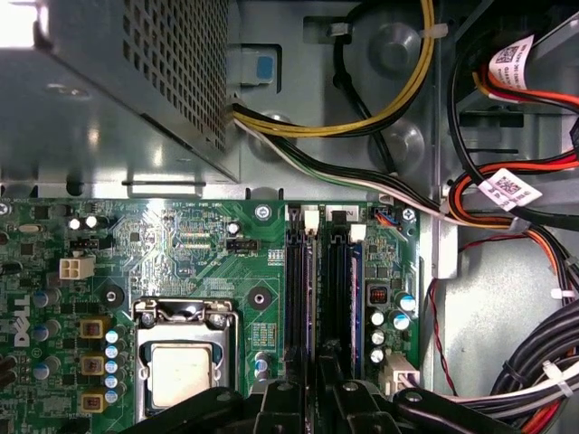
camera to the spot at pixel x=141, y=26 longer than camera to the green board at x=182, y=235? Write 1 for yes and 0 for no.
0
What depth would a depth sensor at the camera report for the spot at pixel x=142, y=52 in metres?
Depth: 0.07 meters.
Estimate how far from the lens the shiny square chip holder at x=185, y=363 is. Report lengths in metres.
It's roughly 0.18 meters from the lens.
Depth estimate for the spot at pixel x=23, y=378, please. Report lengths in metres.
0.18 meters from the camera.
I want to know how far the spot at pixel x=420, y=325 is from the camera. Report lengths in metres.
Roughly 0.19 meters.
